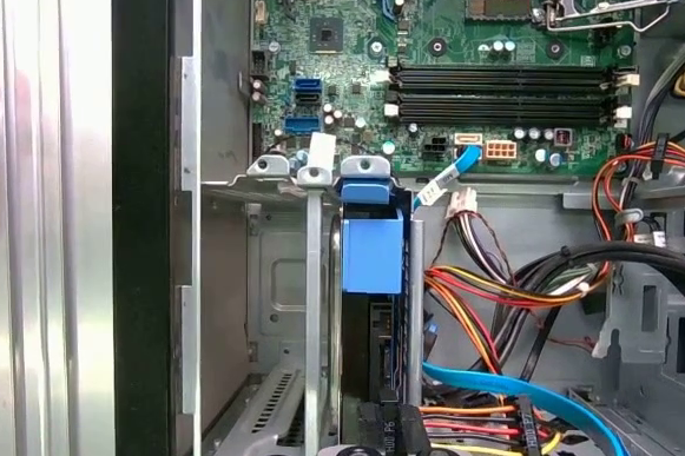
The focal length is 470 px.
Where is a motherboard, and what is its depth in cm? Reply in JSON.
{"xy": [419, 59], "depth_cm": 30.2}
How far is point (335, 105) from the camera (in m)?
0.30
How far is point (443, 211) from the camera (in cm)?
31.9
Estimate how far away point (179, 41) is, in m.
0.15
